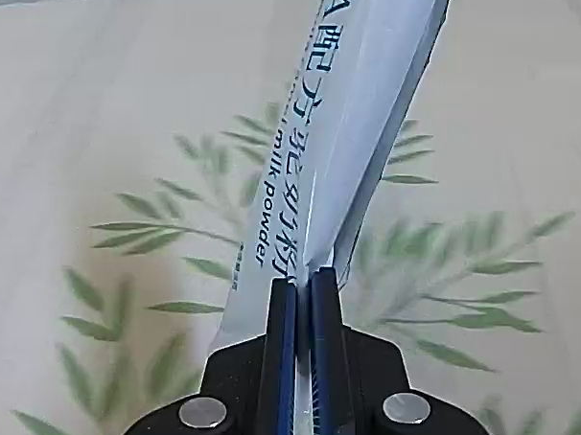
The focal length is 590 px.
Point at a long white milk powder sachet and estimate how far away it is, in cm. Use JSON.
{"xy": [376, 26], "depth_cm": 11.9}
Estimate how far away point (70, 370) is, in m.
0.169
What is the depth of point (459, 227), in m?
0.208
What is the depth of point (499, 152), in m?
0.238
